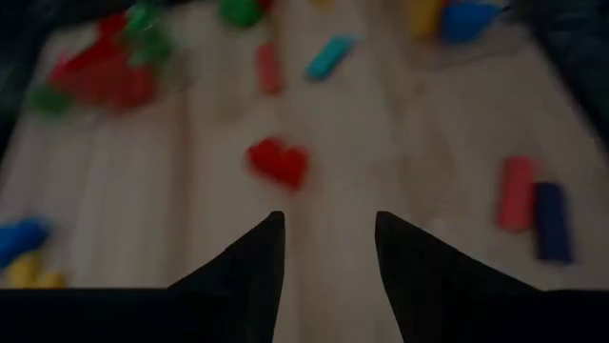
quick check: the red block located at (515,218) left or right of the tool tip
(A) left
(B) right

B

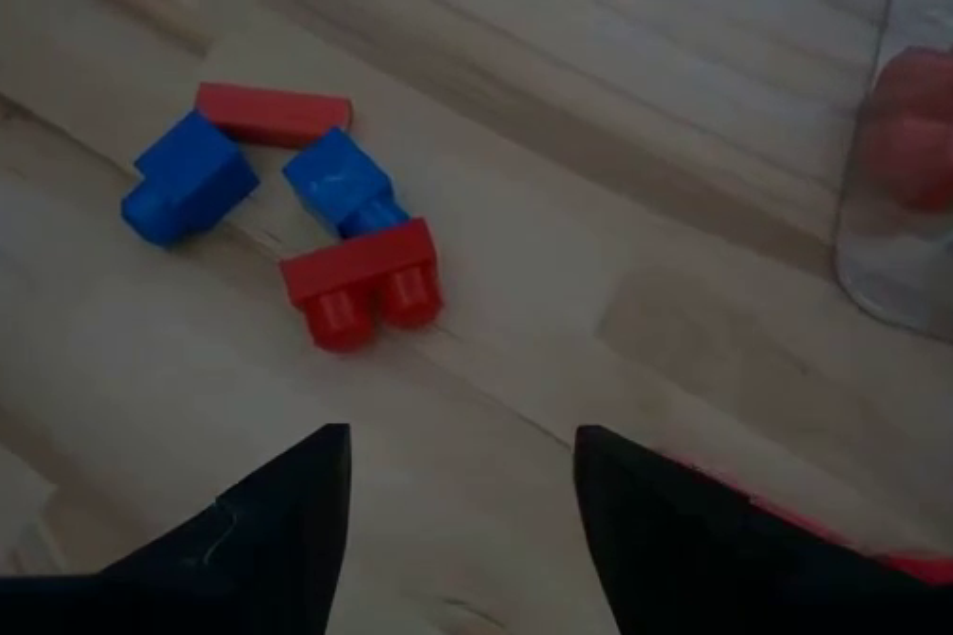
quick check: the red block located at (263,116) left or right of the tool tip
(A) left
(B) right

A

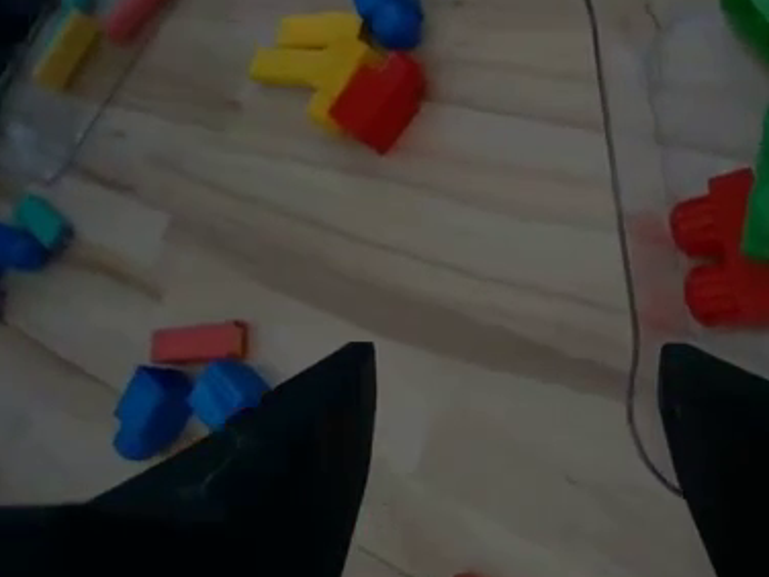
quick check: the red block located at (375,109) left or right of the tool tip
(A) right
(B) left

B

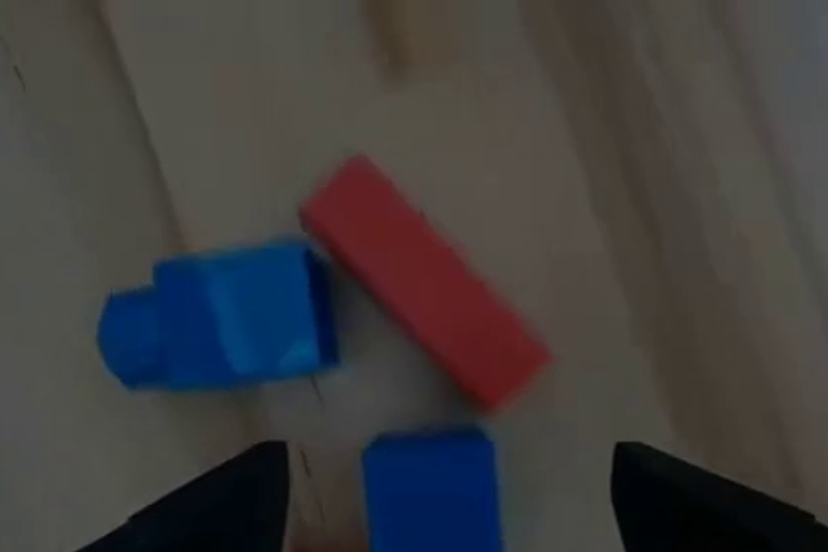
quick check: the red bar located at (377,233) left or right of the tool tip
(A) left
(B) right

A

